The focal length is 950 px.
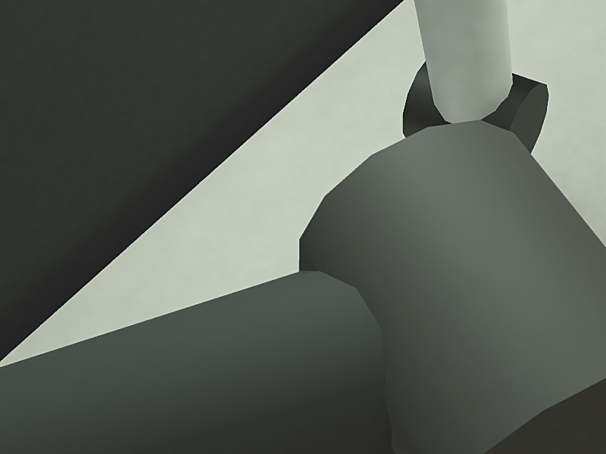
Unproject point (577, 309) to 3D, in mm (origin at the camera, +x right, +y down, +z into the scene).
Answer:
(73, 22, 251)

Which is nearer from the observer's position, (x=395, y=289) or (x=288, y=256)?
(x=395, y=289)

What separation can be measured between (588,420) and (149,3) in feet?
1.834

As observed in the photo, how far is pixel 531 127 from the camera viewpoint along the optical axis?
65.0 cm

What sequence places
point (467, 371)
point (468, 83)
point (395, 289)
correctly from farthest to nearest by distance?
point (468, 83), point (395, 289), point (467, 371)

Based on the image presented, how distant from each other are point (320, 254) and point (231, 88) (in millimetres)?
574

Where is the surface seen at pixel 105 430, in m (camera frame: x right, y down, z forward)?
(-0.061, 0.063, 0.292)

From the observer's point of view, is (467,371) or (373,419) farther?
(373,419)

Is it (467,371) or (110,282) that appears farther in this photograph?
(110,282)

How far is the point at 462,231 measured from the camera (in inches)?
10.58

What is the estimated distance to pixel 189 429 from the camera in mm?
285

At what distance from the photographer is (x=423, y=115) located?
64.3 centimetres

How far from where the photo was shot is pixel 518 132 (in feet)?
2.066

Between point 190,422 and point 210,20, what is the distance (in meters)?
0.554

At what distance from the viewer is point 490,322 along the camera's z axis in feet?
0.826

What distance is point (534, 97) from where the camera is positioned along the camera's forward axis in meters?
0.630

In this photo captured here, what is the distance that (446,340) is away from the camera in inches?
10.10

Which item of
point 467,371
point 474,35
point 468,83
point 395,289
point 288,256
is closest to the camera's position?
point 467,371

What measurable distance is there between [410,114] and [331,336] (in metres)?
0.392

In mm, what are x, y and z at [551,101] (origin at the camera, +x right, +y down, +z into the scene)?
(213, -108, 811)

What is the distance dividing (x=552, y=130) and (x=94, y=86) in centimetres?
37.8

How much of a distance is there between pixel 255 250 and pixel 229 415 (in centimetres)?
51.0

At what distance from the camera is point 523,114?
0.625 m
